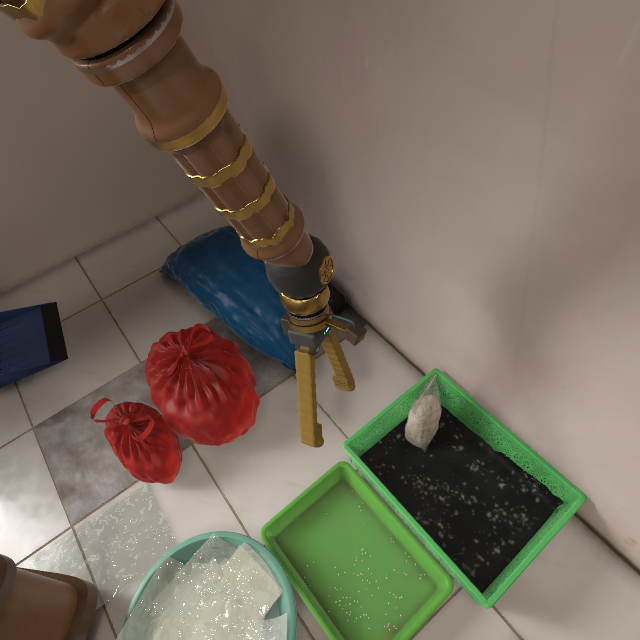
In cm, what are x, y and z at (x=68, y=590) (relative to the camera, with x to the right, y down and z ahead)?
(-45.2, 48.6, 83.4)

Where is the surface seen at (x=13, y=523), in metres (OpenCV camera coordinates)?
(-0.685, 0.455, 1.038)

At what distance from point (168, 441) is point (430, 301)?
644 millimetres

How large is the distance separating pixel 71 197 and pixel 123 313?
15.90 inches

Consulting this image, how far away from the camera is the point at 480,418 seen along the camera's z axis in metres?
1.065

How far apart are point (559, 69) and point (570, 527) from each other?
2.816ft

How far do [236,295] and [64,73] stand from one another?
0.745 meters

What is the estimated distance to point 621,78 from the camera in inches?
18.30

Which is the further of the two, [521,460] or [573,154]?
[521,460]

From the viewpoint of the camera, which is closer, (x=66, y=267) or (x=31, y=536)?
(x=31, y=536)

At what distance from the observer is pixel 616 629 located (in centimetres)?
83.8

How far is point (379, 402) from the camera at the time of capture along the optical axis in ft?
3.763

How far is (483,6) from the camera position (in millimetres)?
541

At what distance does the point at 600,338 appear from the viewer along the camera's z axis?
661 mm

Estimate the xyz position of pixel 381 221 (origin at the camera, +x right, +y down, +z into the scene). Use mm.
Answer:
(127, -204, 961)

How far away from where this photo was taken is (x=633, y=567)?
892mm

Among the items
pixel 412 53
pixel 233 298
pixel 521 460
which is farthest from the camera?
pixel 233 298

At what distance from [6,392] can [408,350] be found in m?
1.078

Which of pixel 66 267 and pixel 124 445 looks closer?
pixel 124 445

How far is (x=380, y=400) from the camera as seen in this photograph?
45.28 inches

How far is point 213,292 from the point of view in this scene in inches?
48.22

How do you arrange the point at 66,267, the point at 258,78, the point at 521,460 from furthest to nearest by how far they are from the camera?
the point at 66,267 → the point at 258,78 → the point at 521,460

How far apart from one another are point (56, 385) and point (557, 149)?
1.273 meters
